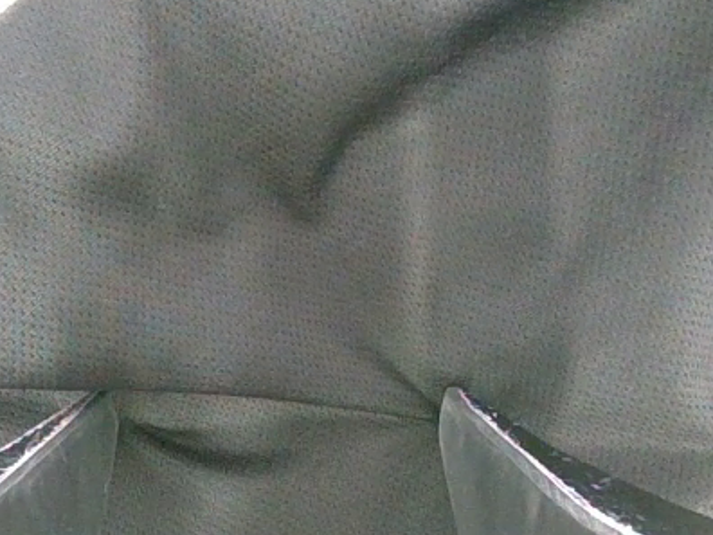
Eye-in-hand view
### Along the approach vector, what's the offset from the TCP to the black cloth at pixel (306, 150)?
1.1 inches

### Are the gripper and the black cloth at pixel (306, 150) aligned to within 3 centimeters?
no

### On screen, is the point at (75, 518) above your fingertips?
no

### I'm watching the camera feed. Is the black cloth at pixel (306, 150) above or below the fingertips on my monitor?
above

